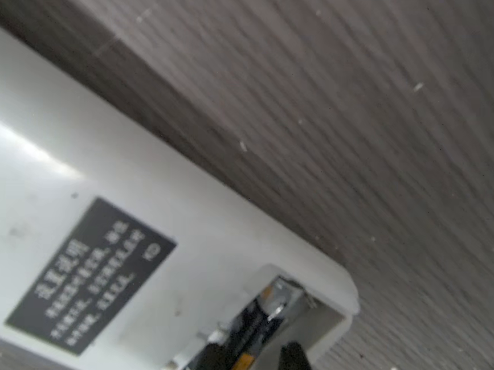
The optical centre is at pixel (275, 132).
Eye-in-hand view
Input: xyz of the black label relative to the camera, in inches, axes x forward, y left, z up.
Output: (2.9, 1.1, -0.8)
